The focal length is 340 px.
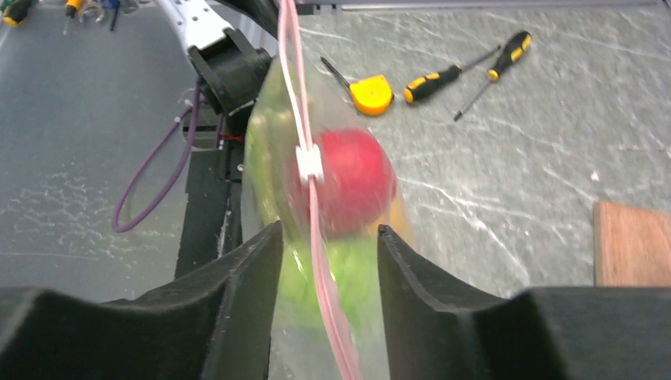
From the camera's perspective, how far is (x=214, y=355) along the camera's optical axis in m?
0.07

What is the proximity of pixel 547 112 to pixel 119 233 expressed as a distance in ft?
2.08

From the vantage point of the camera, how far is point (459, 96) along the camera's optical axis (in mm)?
530

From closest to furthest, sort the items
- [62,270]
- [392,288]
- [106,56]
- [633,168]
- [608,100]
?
[392,288], [62,270], [633,168], [608,100], [106,56]

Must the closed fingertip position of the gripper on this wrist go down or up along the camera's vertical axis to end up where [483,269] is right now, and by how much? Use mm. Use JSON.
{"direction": "down", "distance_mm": 82}

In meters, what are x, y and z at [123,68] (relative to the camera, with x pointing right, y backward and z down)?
(-0.362, -0.564, -0.199)

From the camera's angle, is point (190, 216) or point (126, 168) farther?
point (126, 168)

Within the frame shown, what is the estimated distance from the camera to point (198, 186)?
1.550 feet

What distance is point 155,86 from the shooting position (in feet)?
1.79

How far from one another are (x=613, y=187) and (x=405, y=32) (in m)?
0.39

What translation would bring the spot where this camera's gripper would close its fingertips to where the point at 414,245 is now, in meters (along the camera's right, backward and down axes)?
(0.097, -0.285, 0.053)

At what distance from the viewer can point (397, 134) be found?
1.659 feet

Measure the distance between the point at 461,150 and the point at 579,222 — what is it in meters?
0.18

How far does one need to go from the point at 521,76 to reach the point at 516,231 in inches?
10.31

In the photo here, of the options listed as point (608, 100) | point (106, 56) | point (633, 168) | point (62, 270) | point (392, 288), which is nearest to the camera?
point (392, 288)

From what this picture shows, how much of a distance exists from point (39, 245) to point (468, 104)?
629mm

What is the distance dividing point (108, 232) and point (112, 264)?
46 millimetres

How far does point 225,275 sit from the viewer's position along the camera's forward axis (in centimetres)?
8.7

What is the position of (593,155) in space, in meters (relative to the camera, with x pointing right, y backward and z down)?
(0.357, -0.483, -0.047)

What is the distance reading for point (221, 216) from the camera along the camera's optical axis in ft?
1.49

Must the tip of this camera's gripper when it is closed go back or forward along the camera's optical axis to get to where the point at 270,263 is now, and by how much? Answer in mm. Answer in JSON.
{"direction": "back", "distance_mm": 27}

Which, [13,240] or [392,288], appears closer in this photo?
[392,288]

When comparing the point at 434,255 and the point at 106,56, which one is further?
the point at 106,56

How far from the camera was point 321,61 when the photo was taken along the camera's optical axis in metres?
0.56

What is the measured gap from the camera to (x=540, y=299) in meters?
0.03

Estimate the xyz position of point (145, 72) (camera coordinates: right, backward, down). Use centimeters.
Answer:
(-32.3, -55.9, -19.0)

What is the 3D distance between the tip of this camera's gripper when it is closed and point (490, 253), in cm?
34.8
